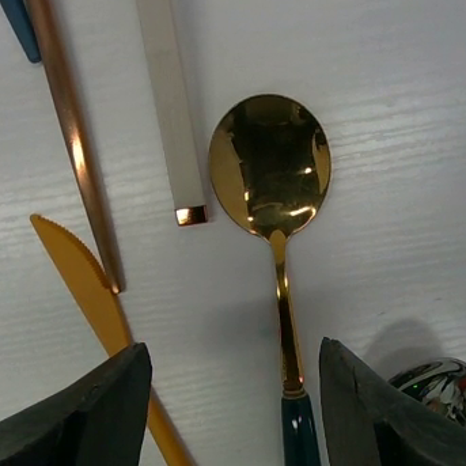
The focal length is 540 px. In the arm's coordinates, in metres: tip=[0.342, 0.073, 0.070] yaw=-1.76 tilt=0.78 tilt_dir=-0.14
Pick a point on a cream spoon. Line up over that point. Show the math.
Cream spoon: at (166, 91)
Going straight down, the gripper lands at: (245, 326)
Error right in the picture ≈ -0.023 m
Error up in the picture ≈ 0.079 m
Picture right, in the arm's axes = (cos(yaw), sin(yaw)) = (cos(-1.76), sin(-1.76)) = (-0.188, -0.982)
Picture up, in the arm's axes = (-sin(yaw), cos(yaw)) = (0.982, -0.188)
Move = error right · picture right + error up · picture up = -0.023 · (-0.188, -0.982) + 0.079 · (0.982, -0.188) = (0.082, 0.008) m
Goal = tip + move = (0.342, 0.073) + (0.082, 0.008) = (0.424, 0.081) m
Length of the move = √(0.082² + 0.008²) = 0.082 m
Lined up already (within 0.02 m)? 0.082 ≥ 0.02, so no
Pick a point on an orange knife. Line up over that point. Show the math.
Orange knife: at (108, 309)
Going straight down, the gripper lands at: (245, 326)
Error right in the picture ≈ -0.049 m
Error up in the picture ≈ 0.007 m
Picture right, in the arm's axes = (cos(yaw), sin(yaw)) = (cos(-1.76), sin(-1.76)) = (-0.188, -0.982)
Picture up, in the arm's axes = (-sin(yaw), cos(yaw)) = (0.982, -0.188)
Move = error right · picture right + error up · picture up = -0.049 · (-0.188, -0.982) + 0.007 · (0.982, -0.188) = (0.016, 0.047) m
Goal = tip + move = (0.342, 0.073) + (0.016, 0.047) = (0.358, 0.120) m
Length of the move = √(0.016² + 0.047²) = 0.050 m
Lined up already (within 0.02 m)? 0.050 ≥ 0.02, so no
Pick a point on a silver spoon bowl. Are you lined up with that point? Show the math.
Silver spoon bowl: at (440, 393)
Going straight down, the gripper lands at: (245, 326)
Error right in the picture ≈ 0.062 m
Error up in the picture ≈ -0.017 m
Picture right, in the arm's axes = (cos(yaw), sin(yaw)) = (cos(-1.76), sin(-1.76)) = (-0.188, -0.982)
Picture up, in the arm's axes = (-sin(yaw), cos(yaw)) = (0.982, -0.188)
Move = error right · picture right + error up · picture up = 0.062 · (-0.188, -0.982) + (-0.017) · (0.982, -0.188) = (-0.028, -0.058) m
Goal = tip + move = (0.342, 0.073) + (-0.028, -0.058) = (0.314, 0.015) m
Length of the move = √((-0.028)² + (-0.058)²) = 0.064 m
Lined up (within 0.02 m)? 0.064 ≥ 0.02, so no
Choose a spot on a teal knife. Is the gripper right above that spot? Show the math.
Teal knife: at (10, 2)
Going straight down, the gripper lands at: (245, 326)
Error right in the picture ≈ -0.075 m
Error up in the picture ≈ 0.111 m
Picture right, in the arm's axes = (cos(yaw), sin(yaw)) = (cos(-1.76), sin(-1.76)) = (-0.188, -0.982)
Picture up, in the arm's axes = (-sin(yaw), cos(yaw)) = (0.982, -0.188)
Move = error right · picture right + error up · picture up = -0.075 · (-0.188, -0.982) + 0.111 · (0.982, -0.188) = (0.123, 0.053) m
Goal = tip + move = (0.342, 0.073) + (0.123, 0.053) = (0.465, 0.126) m
Length of the move = √(0.123² + 0.053²) = 0.134 m
Lined up (within 0.02 m)? 0.134 ≥ 0.02, so no
